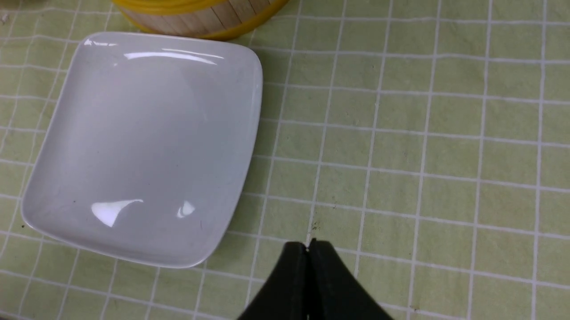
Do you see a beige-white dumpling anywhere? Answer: Nope.
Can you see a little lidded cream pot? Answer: Nope.
Any plate in view? Answer: Yep.
